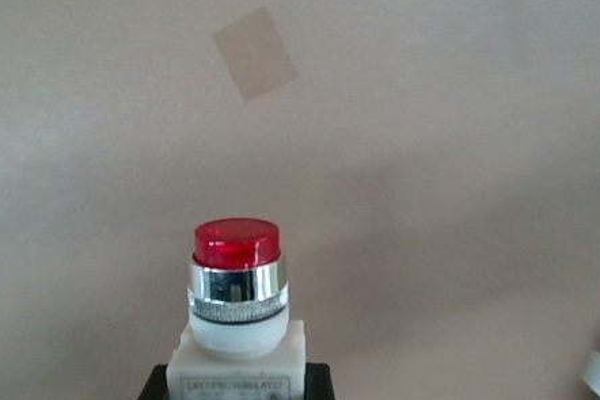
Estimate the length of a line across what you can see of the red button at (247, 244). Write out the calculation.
Actual size: about 2.3 cm
Edges: (194, 244), (278, 244)
Apparent size = 278 - 194 = 84 px
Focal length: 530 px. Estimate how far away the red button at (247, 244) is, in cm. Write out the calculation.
Depth = focal length * actual size / apparent size = 530 * 2.3 / 84 = 14.5 cm
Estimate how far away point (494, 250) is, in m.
0.211
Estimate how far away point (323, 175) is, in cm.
21.0
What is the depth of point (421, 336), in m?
0.221
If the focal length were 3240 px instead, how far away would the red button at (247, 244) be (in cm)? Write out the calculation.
Depth = focal length * actual size / apparent size = 3240 * 2.3 / 84 = 88.7 cm
